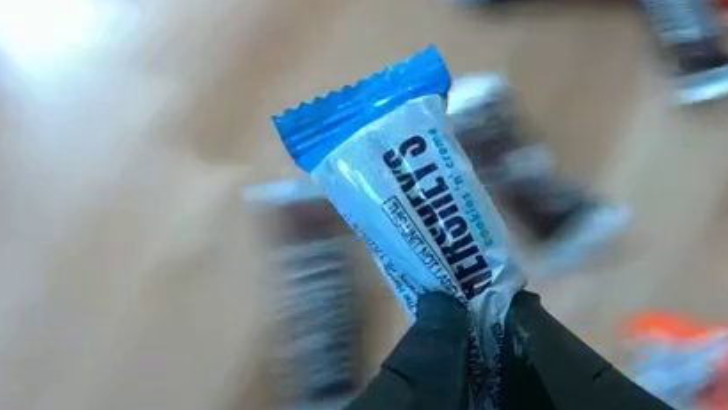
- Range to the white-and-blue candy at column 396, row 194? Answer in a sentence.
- In camera coordinates, the white-and-blue candy at column 396, row 194 has a depth of 99 mm.
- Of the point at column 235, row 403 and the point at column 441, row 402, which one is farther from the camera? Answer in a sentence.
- Given the point at column 441, row 402 and the point at column 235, row 403, the farther one from the lens is the point at column 235, row 403.
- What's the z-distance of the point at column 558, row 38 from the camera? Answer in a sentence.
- The range from the camera to the point at column 558, row 38 is 237 mm.
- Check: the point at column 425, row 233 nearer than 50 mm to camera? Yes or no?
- no
